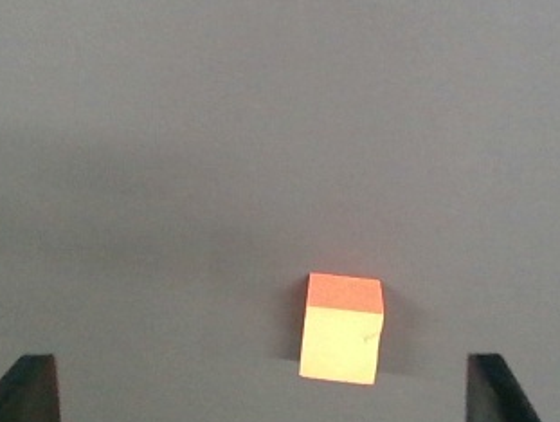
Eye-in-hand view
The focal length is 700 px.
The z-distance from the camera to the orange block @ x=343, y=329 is 21.7 inches.
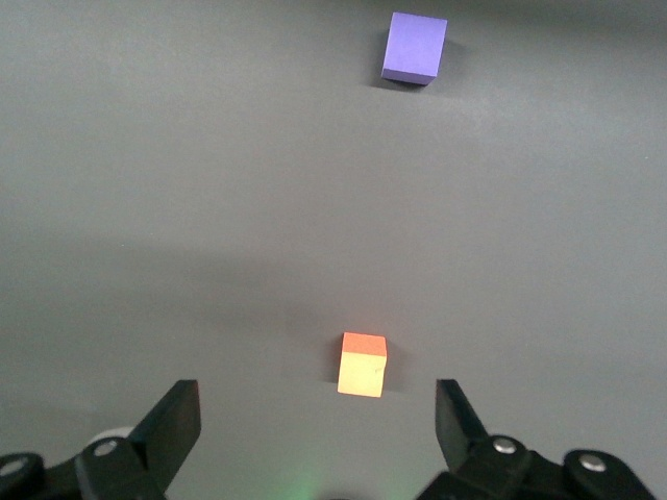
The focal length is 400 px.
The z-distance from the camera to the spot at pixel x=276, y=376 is 24.2 inches.
